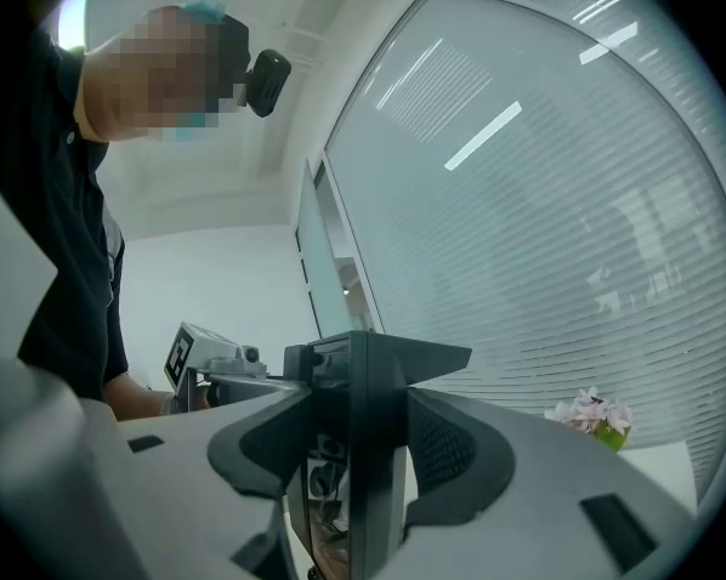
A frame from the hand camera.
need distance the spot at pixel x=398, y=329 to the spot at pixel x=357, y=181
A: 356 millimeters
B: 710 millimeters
B
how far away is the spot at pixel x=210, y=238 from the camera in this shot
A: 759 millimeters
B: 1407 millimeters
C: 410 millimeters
B
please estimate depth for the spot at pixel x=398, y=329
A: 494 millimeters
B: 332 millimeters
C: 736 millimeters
C
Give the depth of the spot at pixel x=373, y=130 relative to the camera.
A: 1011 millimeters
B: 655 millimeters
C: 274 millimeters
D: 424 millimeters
B
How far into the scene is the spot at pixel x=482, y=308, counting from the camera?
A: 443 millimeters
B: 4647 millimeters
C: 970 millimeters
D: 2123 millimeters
A
